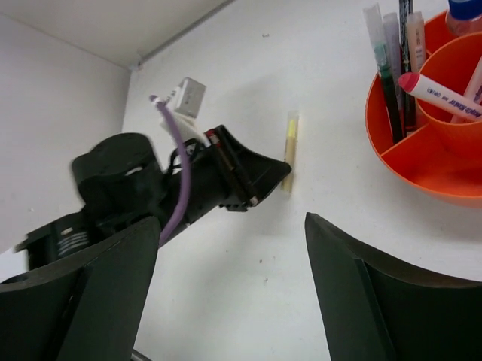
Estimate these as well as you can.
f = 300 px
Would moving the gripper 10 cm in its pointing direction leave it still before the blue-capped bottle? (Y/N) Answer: Y
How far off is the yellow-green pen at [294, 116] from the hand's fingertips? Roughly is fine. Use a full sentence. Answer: The distance separating the yellow-green pen from the fingertips is 31 cm.
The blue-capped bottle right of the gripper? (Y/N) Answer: Y
